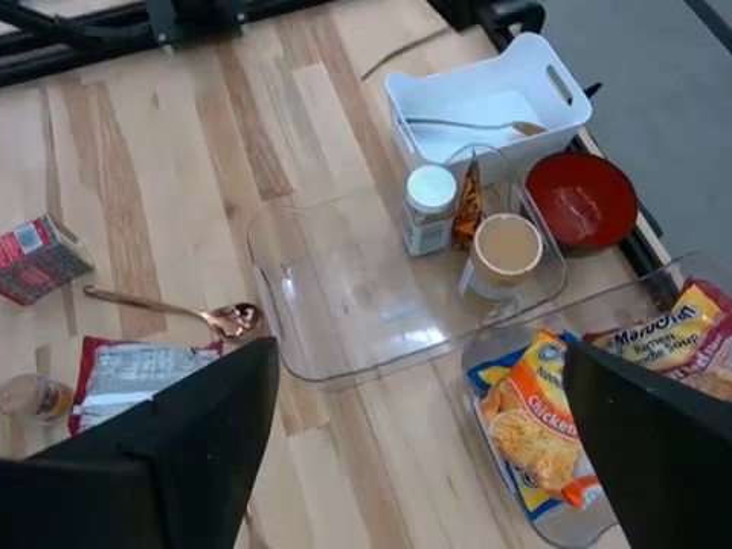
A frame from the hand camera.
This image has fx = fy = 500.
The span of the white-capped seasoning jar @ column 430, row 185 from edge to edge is 48 mm.
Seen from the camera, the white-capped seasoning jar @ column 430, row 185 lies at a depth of 453 mm.
